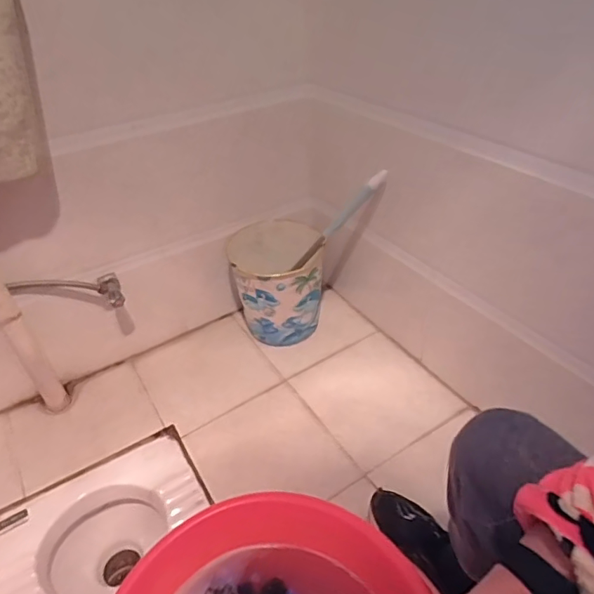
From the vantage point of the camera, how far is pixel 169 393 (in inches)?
47.56

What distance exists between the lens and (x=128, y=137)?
1.034 m

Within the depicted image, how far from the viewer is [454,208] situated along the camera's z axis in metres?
0.996

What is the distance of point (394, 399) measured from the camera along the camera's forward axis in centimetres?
117.3

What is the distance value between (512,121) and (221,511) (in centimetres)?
79.8

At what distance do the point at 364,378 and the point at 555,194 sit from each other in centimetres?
64.7

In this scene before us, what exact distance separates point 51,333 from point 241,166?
62.7 centimetres

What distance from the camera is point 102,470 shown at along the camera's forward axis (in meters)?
1.046

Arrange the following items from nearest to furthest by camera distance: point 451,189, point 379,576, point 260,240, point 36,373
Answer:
1. point 379,576
2. point 451,189
3. point 36,373
4. point 260,240

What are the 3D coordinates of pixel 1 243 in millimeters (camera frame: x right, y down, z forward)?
(-620, -113, 976)

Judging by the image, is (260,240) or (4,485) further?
(260,240)

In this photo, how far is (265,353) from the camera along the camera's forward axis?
4.362ft

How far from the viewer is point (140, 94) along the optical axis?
39.11 inches

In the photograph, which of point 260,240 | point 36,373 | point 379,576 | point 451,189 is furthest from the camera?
point 260,240

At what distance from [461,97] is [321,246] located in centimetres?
50.2

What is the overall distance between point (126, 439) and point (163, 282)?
41.8 centimetres

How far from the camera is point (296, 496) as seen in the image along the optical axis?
0.817 metres

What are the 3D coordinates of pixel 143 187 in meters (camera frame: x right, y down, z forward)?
(-0.371, -0.266, 1.133)

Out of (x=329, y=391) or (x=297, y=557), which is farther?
(x=329, y=391)

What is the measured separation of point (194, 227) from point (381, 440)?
2.347 ft

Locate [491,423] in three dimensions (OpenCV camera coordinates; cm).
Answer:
(19.7, 12.8, 49.7)

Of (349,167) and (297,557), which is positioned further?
(349,167)

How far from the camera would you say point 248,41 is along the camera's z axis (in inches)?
44.07
